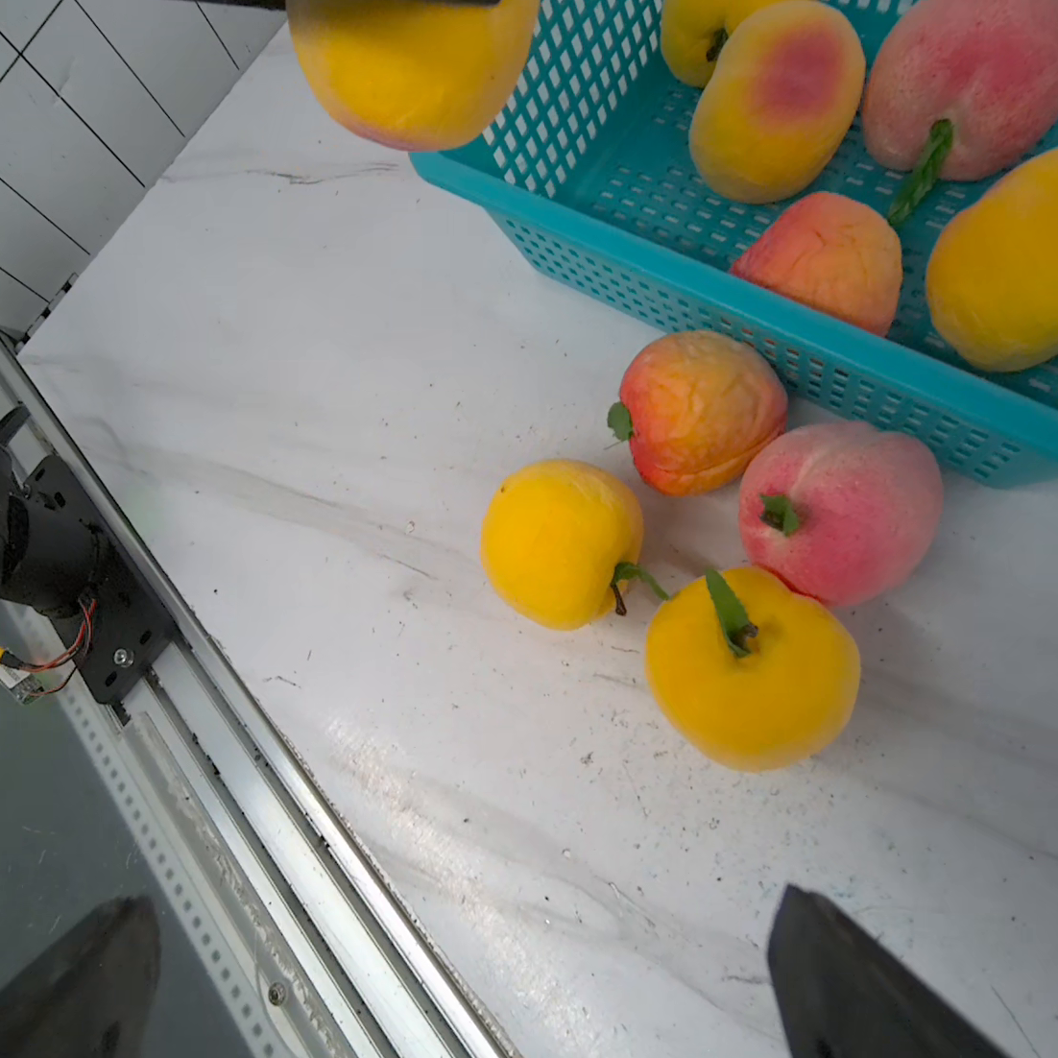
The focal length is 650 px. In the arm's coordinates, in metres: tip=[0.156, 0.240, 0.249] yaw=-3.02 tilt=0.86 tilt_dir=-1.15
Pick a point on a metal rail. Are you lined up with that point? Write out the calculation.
Metal rail: pixel (259, 840)
Where the gripper would land if lowered straight down: (620, 856)
Offset right in the image: about -0.202 m
Offset up in the image: about 0.003 m
Image right, in the arm's axes = (cos(yaw), sin(yaw)) = (cos(-3.02), sin(-3.02)) = (-0.993, -0.121)
Image up, in the arm's axes = (-sin(yaw), cos(yaw)) = (0.121, -0.993)
Move = offset right * image right + offset up * image up = -0.202 * (-0.993, -0.121) + 0.003 * (0.121, -0.993) = (0.201, 0.021) m
New position = tip + move = (0.156, 0.240) + (0.201, 0.021) = (0.357, 0.261) m
Length of the move = sqrt(0.201^2 + 0.021^2) = 0.202 m
Lined up (within 0.02 m)? 0.202 >= 0.02, so no
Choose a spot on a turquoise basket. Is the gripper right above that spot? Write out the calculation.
Turquoise basket: pixel (757, 321)
Where the gripper would land if lowered straight down: (620, 856)
Offset right in the image: about 0.073 m
Offset up in the image: about 0.179 m
Image right, in the arm's axes = (cos(yaw), sin(yaw)) = (cos(-3.02), sin(-3.02)) = (-0.993, -0.121)
Image up, in the arm's axes = (-sin(yaw), cos(yaw)) = (0.121, -0.993)
Move = offset right * image right + offset up * image up = 0.073 * (-0.993, -0.121) + 0.179 * (0.121, -0.993) = (-0.051, -0.187) m
New position = tip + move = (0.156, 0.240) + (-0.051, -0.187) = (0.105, 0.053) m
Length of the move = sqrt((-0.051)^2 + (-0.187)^2) = 0.194 m
Lined up (within 0.02 m)? 0.194 >= 0.02, so no
